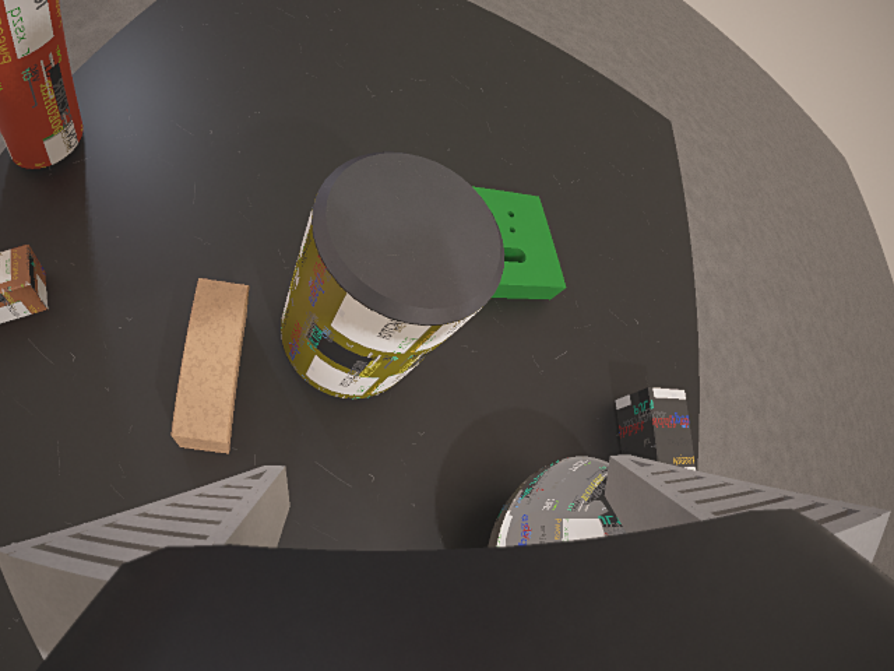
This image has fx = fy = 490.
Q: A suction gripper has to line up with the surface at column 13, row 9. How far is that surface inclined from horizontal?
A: ~90 deg
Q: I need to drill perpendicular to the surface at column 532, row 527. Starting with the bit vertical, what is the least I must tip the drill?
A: ~0 deg
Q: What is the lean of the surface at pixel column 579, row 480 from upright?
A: ~33 deg
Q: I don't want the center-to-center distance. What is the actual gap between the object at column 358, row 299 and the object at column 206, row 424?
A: ~0.019 m
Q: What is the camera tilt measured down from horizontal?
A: ~58 deg
